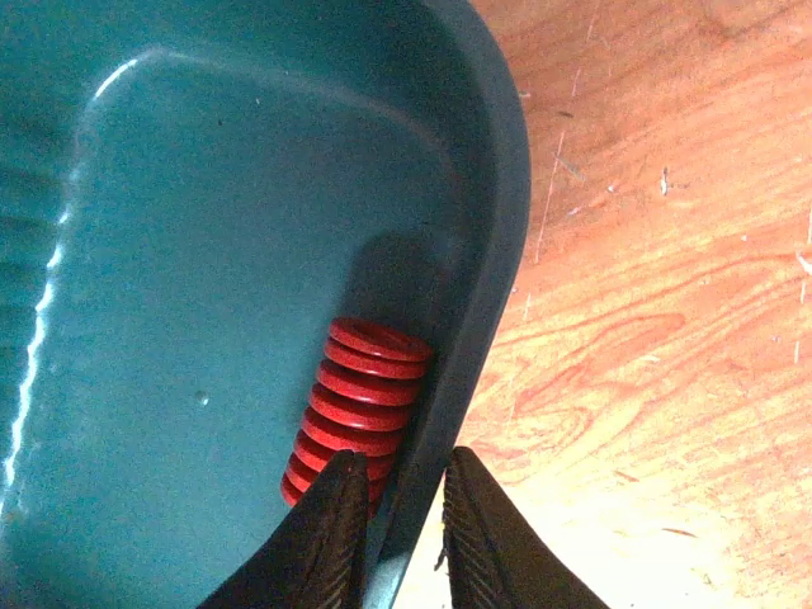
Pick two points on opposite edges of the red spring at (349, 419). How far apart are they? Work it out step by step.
Physical span ≈ 2.5 cm
Opposite edges: (310, 407), (401, 435)
Span in pixels = √((401 - 310)² + (435 - 407)²) = 95 px
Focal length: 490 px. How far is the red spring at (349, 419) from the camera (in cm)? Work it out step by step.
Distance from the camera = focal length × physical span / span in pixels = 490 × 2.5 / 95 = 12.9 cm
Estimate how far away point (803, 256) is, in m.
0.130
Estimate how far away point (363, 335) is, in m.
0.133
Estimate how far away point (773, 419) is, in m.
0.134
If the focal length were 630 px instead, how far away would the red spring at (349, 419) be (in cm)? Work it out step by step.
Distance from the camera = focal length × physical span / span in pixels = 630 × 2.5 / 95 = 16.6 cm
